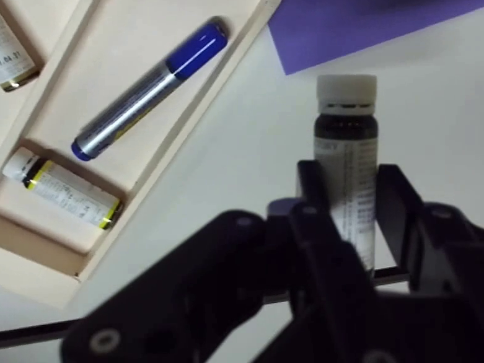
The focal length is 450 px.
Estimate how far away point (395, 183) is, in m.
0.15
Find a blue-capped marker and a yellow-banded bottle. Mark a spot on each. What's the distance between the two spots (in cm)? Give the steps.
Blue-capped marker: pixel (149, 90), depth ≈ 28.5 cm
Yellow-banded bottle: pixel (72, 194), depth ≈ 30.9 cm
Gap across the image ≈ 9.0 cm
Depth gap = 30.9 - 28.5 = 2.4 cm
Total distance = sqrt(gap across the image^2 + depth gap^2) = sqrt(9.0^2 + 2.4^2) = 9.3 cm
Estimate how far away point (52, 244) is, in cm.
34.8
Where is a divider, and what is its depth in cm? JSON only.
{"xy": [54, 72], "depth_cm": 27.6}
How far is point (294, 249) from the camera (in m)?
0.12
